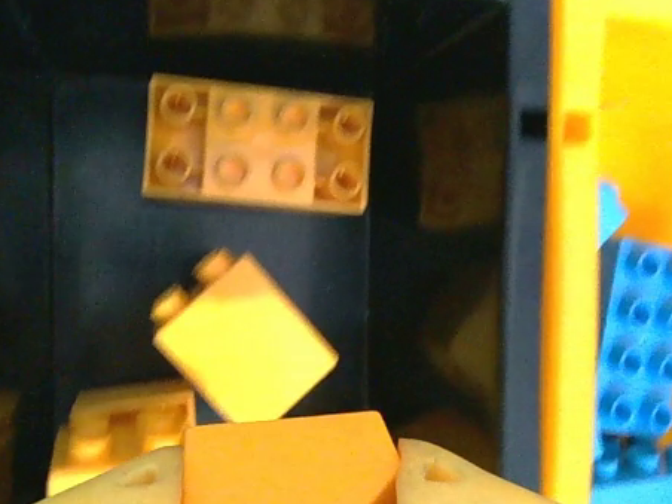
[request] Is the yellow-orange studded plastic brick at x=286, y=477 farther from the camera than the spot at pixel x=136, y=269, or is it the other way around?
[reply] the spot at pixel x=136, y=269
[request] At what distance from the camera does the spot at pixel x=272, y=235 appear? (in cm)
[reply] approx. 18 cm
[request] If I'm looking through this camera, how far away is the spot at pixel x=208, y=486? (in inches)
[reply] approx. 3 in
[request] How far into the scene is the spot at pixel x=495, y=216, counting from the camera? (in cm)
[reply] approx. 13 cm
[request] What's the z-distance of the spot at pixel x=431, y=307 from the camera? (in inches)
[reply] approx. 6 in
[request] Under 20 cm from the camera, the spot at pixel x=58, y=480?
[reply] yes
